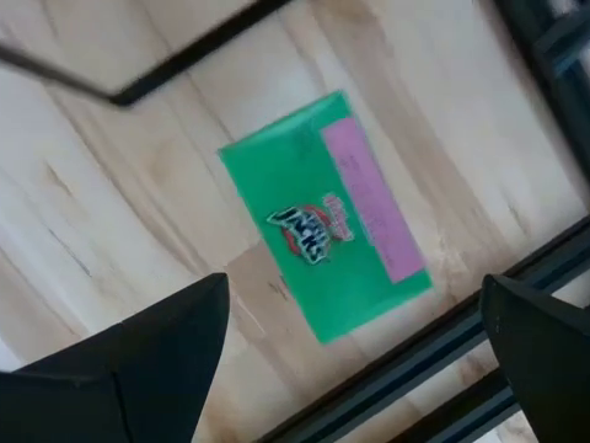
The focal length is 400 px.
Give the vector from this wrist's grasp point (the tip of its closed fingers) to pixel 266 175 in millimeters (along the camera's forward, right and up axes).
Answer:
(16, -26, 34)

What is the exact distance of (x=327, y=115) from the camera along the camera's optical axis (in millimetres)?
123

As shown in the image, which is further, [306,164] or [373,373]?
[373,373]

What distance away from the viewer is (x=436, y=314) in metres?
0.26

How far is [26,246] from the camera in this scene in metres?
0.24

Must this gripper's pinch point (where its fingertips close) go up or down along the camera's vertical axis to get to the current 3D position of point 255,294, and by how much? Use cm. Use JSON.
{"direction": "down", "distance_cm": 2.7}

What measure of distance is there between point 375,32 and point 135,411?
236 mm

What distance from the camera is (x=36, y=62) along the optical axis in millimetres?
232

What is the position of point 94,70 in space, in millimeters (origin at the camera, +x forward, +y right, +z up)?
(234, -115, 86)

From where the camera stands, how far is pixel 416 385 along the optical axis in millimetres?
245

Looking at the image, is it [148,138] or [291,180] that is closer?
[291,180]

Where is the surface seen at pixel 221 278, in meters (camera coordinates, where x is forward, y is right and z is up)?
(0.102, -0.018, -0.015)

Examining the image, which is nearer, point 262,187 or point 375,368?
point 262,187

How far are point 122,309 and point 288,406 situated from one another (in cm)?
12.5

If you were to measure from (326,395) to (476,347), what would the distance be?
0.11m

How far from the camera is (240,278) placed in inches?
9.95

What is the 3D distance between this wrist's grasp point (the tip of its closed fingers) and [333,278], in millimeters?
21

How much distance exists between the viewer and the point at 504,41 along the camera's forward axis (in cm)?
23.9

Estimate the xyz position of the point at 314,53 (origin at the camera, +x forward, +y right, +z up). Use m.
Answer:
(0.237, 0.012, 0.100)

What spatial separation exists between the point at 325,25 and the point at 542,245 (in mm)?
201

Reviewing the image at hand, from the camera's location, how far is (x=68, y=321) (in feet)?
0.83

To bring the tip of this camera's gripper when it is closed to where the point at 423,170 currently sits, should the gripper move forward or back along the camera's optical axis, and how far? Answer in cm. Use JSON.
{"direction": "forward", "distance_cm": 13.9}

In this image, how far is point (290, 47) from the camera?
0.24m

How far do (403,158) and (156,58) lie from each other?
15.9cm

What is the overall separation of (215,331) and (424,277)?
0.239 ft
